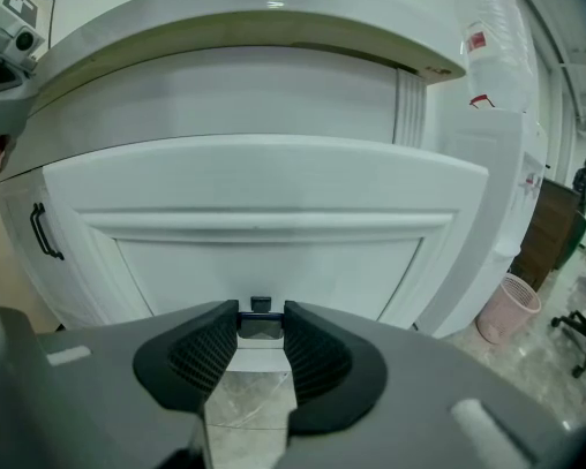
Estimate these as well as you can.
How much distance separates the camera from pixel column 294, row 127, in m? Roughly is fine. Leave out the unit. 0.16
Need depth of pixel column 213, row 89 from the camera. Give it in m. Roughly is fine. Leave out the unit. 0.13
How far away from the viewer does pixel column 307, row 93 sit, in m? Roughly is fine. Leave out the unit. 0.15
